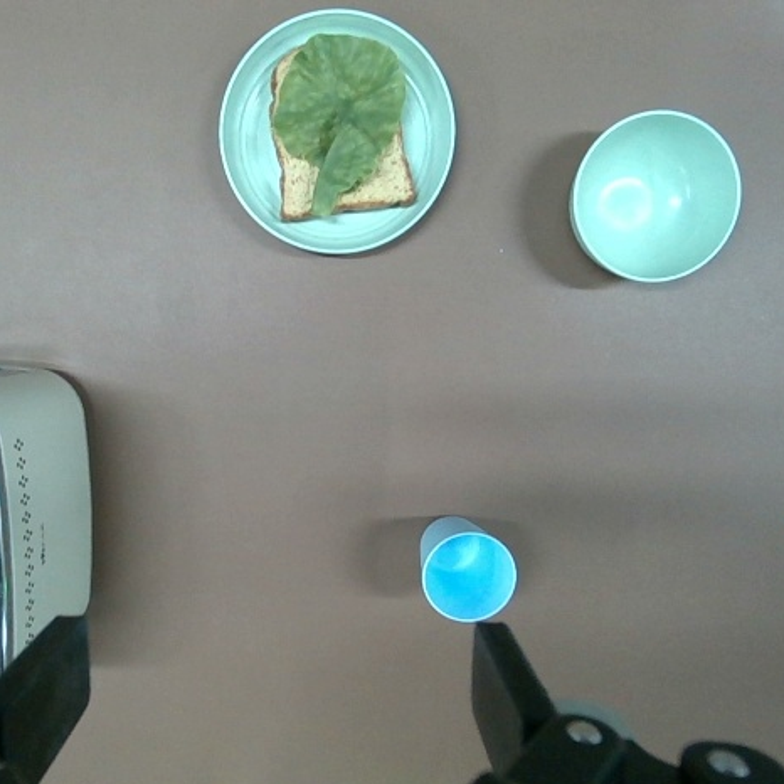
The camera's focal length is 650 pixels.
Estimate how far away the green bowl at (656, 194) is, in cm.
51.0
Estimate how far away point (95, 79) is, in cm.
56.5
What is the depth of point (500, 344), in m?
0.590
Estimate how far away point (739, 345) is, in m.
0.588
